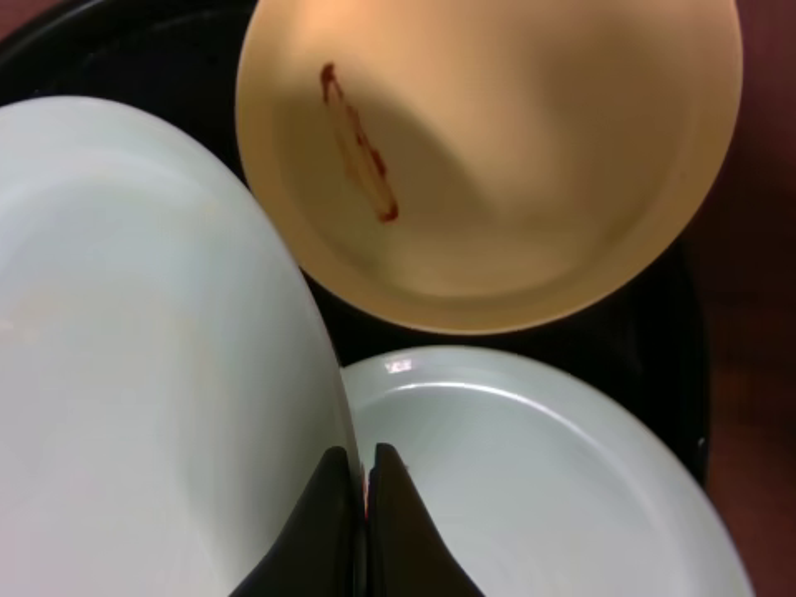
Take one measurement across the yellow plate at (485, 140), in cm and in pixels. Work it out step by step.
True span ≈ 17.8 cm
Edge pixels: (244, 166), (718, 166)
Span in pixels = 718 - 244 = 474 px
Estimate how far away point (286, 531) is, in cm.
6.5
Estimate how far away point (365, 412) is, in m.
0.214
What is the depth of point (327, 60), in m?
0.235
